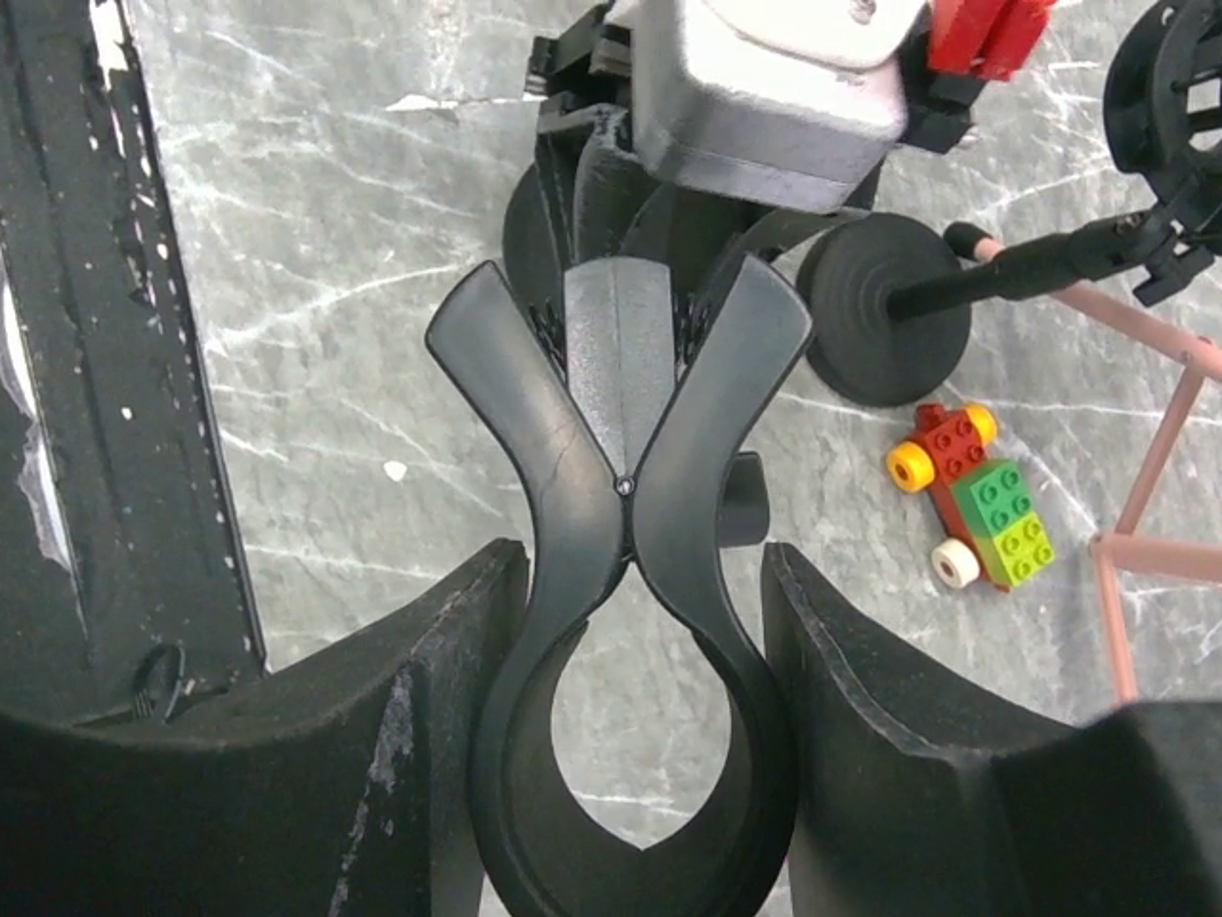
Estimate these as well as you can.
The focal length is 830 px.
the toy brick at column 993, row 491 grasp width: 4 cm
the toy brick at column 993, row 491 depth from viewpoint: 45 cm
